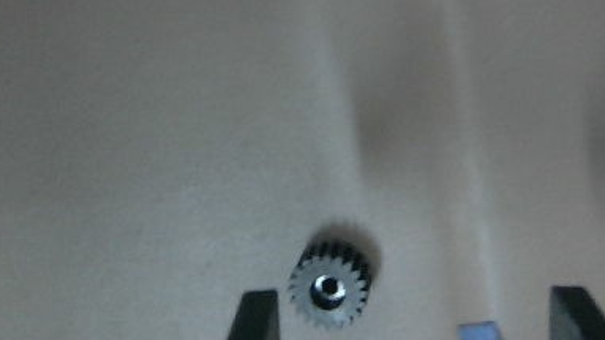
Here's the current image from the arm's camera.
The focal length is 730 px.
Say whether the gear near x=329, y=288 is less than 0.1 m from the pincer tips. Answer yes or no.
yes
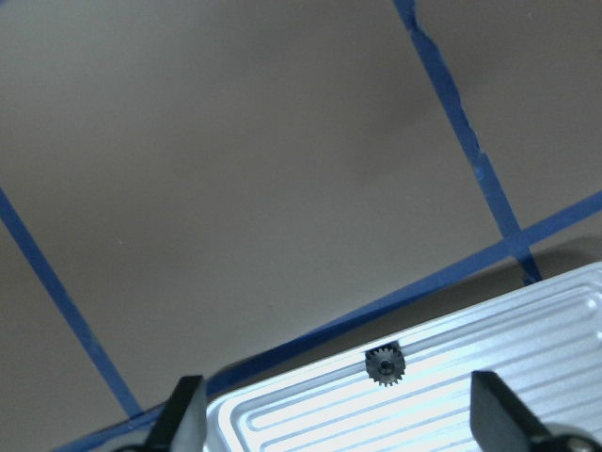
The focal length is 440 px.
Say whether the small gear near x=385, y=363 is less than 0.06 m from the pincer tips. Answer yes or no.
no
